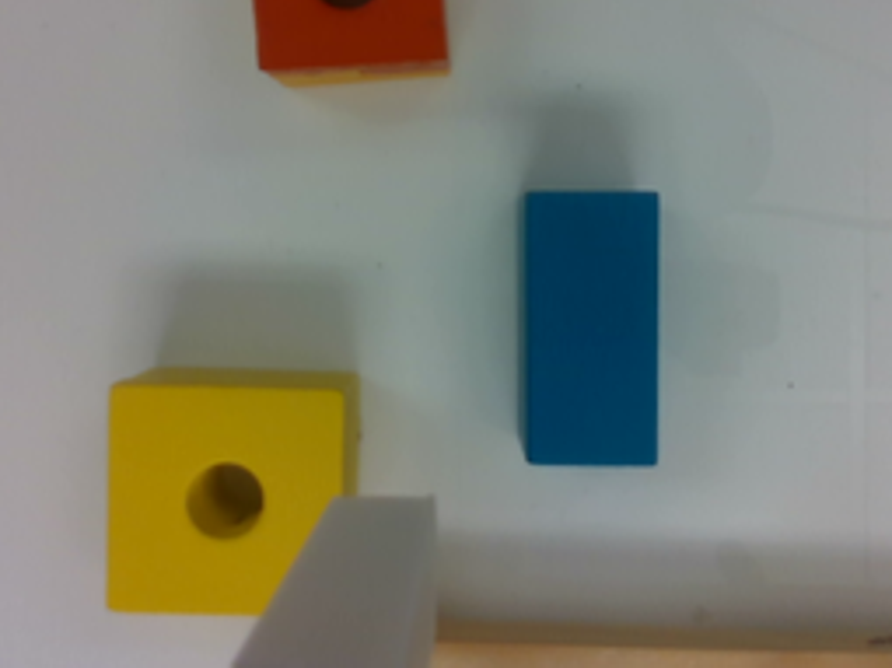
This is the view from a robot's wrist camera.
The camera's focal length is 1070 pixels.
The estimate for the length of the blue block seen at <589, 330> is 5.8 centimetres.
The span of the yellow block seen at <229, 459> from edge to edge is 5.1 centimetres.
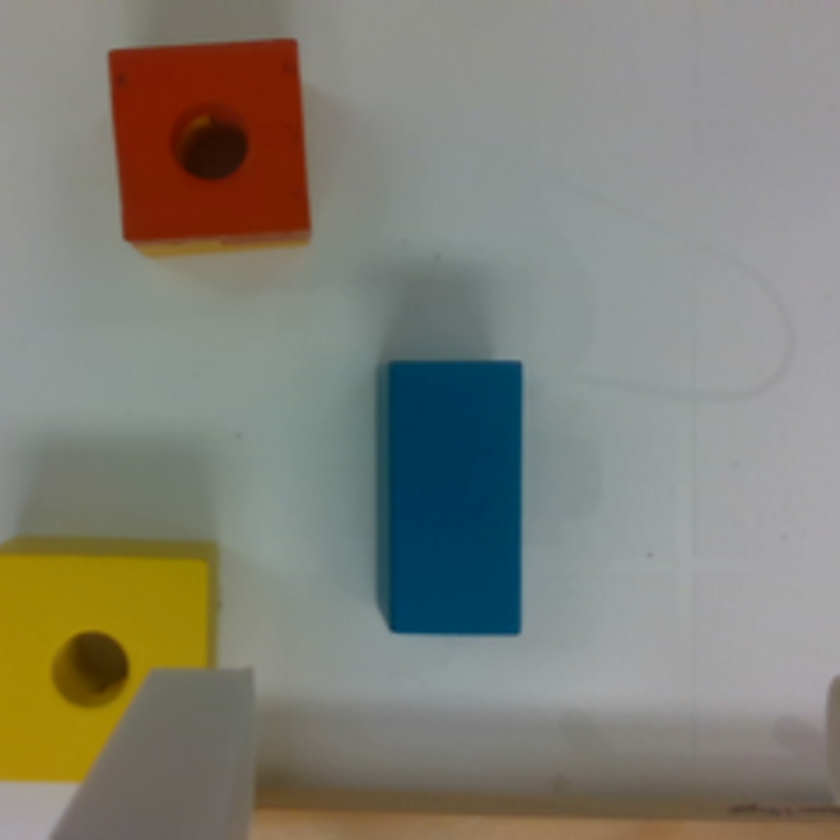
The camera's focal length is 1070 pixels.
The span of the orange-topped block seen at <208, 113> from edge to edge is 3.8 centimetres.
